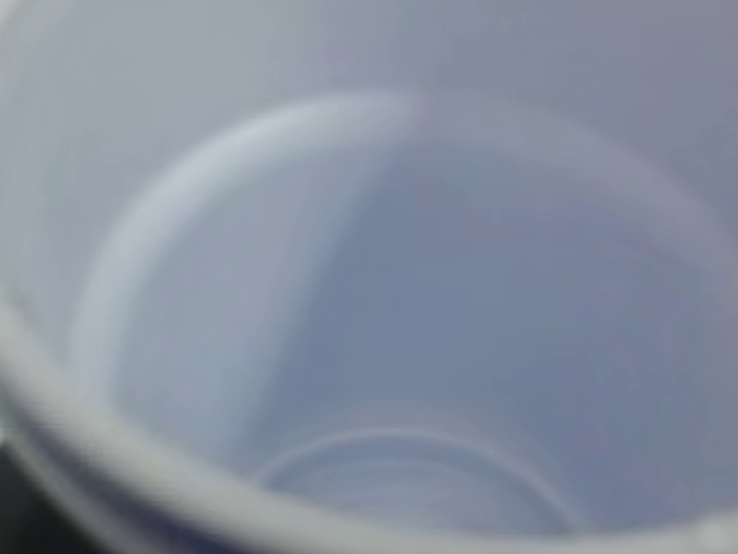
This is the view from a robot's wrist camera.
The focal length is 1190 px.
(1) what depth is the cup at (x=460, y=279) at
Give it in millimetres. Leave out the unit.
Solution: 140
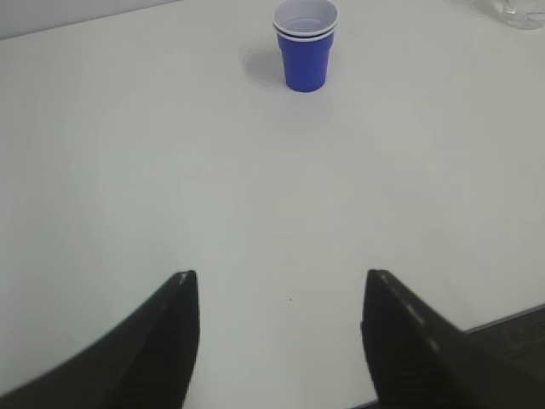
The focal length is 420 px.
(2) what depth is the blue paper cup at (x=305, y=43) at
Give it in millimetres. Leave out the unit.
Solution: 445
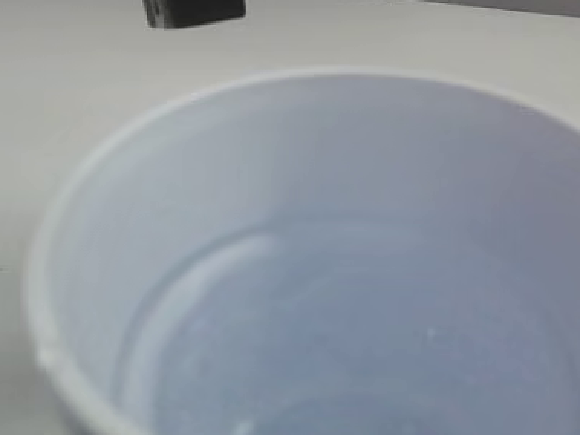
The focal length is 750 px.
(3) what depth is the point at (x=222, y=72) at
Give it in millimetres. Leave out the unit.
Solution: 492
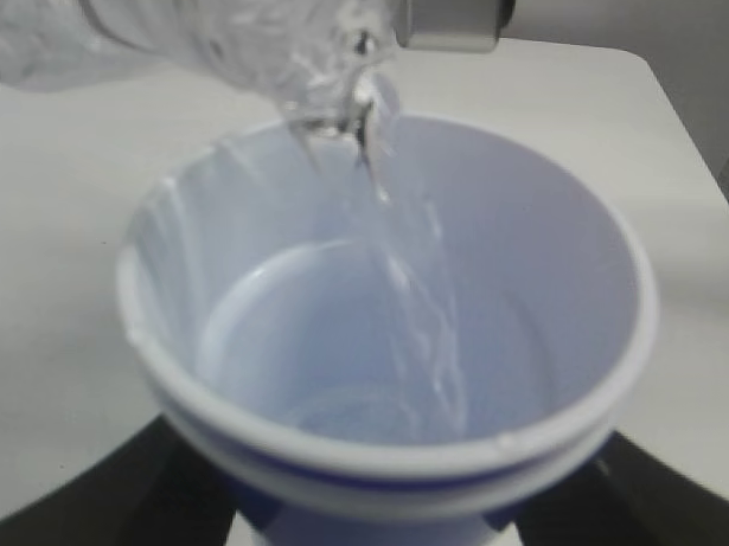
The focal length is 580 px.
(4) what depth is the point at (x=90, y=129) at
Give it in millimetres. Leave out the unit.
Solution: 410
